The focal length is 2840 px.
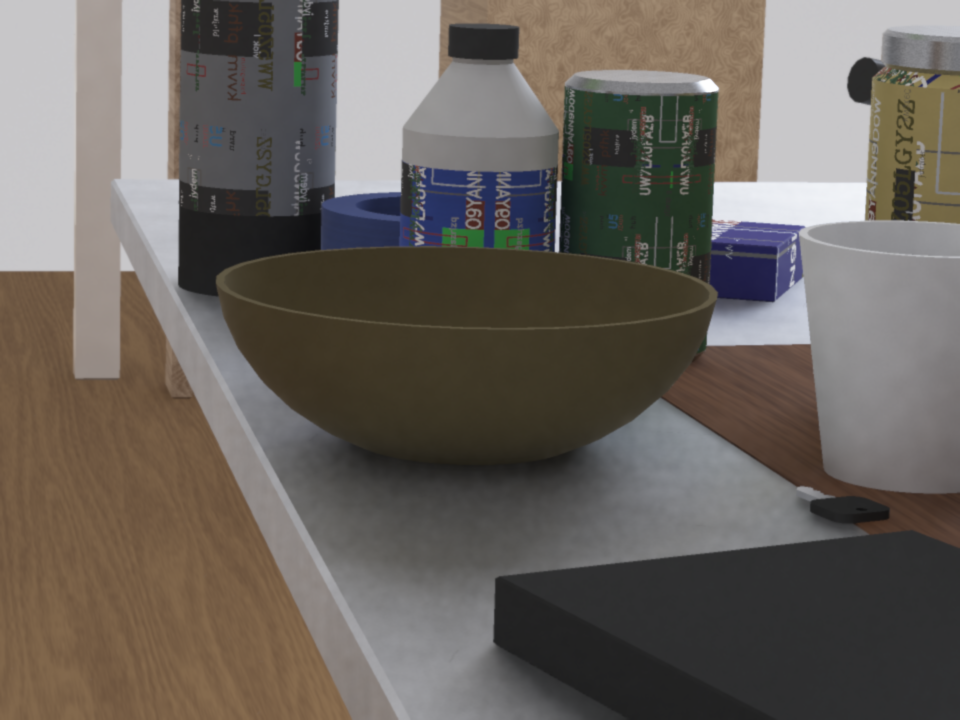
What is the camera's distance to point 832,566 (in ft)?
2.700

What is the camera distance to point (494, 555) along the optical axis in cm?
90.3

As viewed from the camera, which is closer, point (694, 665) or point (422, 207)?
point (694, 665)

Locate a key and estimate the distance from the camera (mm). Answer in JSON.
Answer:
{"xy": [843, 507], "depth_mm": 963}

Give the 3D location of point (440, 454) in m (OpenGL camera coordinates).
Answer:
(-0.014, -0.034, -1.012)

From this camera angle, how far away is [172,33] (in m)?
4.325

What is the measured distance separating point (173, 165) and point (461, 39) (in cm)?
317.0

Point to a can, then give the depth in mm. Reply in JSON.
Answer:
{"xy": [640, 169], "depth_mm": 1193}

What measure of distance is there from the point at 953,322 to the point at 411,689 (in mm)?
301

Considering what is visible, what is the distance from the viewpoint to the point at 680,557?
0.828 meters

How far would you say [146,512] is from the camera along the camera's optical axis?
12.086 ft

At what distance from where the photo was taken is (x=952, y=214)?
1.115 m

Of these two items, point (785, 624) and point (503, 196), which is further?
point (503, 196)

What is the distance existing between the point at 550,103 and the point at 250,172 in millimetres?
2285

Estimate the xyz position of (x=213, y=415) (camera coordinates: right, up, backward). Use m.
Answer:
(-0.112, -0.023, -1.190)

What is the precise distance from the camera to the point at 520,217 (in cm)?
119.0

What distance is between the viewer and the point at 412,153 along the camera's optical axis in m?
1.196

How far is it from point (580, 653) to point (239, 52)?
2.085 feet

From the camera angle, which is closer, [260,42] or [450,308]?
[450,308]
